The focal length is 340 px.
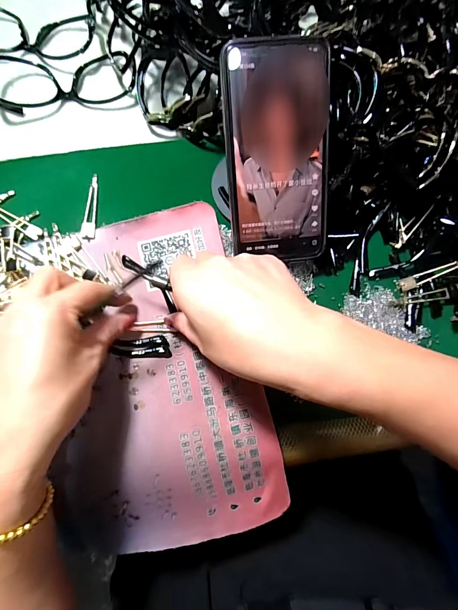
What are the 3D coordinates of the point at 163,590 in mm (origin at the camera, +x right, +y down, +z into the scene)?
(-65, 285, 340)

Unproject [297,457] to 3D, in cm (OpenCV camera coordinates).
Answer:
(5.6, 12.4, 27.8)

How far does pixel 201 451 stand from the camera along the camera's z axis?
0.880 feet

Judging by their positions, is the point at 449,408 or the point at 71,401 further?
the point at 71,401

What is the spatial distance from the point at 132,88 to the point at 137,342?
25.8 centimetres

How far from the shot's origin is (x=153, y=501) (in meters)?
0.271

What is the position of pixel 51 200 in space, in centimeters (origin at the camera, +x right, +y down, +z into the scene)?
(-16.7, -9.8, 32.0)

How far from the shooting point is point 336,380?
0.182 meters

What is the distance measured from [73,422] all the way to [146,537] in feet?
0.485

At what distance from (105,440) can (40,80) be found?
0.371 metres

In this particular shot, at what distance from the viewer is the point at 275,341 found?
0.615 ft

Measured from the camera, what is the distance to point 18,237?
304mm

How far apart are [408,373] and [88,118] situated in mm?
367

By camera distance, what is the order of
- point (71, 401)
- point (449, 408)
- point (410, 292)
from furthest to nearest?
point (410, 292) → point (71, 401) → point (449, 408)

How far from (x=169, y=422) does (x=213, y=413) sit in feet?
0.119

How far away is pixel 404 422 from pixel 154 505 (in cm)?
20.6

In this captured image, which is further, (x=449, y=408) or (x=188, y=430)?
(x=188, y=430)

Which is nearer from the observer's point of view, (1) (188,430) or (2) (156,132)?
(1) (188,430)

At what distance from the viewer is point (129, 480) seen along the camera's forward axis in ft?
0.875

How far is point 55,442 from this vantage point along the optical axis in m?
0.198

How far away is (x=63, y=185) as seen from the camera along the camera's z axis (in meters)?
0.325

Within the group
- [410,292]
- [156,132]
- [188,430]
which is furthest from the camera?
[156,132]

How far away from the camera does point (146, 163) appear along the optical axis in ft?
1.119
